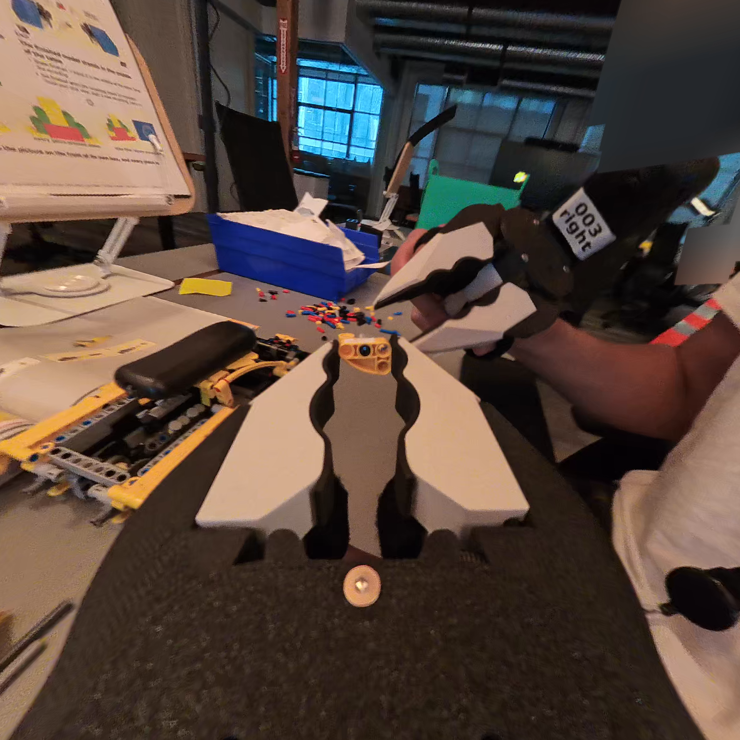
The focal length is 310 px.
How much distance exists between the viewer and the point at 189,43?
12.200 ft

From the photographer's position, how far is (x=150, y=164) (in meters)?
0.440

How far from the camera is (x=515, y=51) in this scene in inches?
169.65

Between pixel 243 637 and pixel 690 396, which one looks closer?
pixel 243 637

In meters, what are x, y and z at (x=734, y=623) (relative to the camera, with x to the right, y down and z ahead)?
(0.200, 0.139, 0.171)

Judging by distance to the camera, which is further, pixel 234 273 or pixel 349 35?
pixel 349 35

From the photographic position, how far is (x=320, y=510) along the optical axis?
7.2 centimetres

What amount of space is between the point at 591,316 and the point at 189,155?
3.968 m

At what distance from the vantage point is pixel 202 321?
0.440 metres

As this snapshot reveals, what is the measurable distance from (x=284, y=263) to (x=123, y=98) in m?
0.288

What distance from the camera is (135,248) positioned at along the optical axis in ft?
8.698

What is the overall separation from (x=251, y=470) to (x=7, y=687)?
18.5 cm

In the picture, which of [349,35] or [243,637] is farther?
[349,35]

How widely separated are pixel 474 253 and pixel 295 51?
4945 millimetres

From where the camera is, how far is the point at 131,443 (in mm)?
216

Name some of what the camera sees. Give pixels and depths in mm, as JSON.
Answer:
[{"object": "rectangular plastic bin", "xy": [280, 260], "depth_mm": 579}, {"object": "worktop", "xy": [248, 302], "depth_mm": 526}]

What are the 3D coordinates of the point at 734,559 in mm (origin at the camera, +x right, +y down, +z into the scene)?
(244, 127, 208)

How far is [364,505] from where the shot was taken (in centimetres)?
24.0
